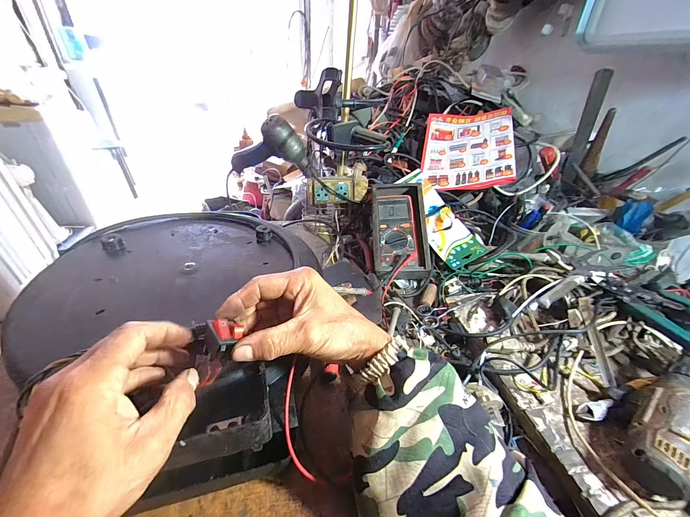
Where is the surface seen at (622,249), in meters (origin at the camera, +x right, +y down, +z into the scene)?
(0.657, -0.021, 0.697)

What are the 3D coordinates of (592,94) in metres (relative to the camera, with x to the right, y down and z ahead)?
(0.494, -0.329, 0.588)

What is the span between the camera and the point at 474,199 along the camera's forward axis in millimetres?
776

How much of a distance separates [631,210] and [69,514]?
1.01 meters

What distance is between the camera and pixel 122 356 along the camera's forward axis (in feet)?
0.63

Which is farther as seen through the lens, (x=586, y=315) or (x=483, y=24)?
(x=483, y=24)

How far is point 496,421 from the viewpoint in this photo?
0.37 metres

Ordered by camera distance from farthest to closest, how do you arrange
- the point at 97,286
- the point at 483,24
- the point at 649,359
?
the point at 483,24
the point at 649,359
the point at 97,286

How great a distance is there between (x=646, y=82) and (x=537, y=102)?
41.0 centimetres

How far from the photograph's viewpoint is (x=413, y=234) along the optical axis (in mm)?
601

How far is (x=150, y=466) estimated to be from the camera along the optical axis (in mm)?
179

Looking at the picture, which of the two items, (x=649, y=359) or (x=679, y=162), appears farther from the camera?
(x=679, y=162)

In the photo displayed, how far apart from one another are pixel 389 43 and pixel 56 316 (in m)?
1.91

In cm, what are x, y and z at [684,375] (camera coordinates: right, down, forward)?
(40.4, 13.9, 35.0)

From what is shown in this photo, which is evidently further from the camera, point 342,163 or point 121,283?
point 342,163

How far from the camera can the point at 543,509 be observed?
23.8 cm

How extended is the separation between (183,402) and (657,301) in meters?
0.66

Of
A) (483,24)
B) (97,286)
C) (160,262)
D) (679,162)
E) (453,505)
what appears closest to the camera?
(453,505)

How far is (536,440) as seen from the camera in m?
0.35

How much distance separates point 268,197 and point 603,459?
2.18 metres

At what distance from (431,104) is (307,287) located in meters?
0.95

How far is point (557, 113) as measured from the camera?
103.7cm

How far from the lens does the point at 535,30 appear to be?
919 millimetres
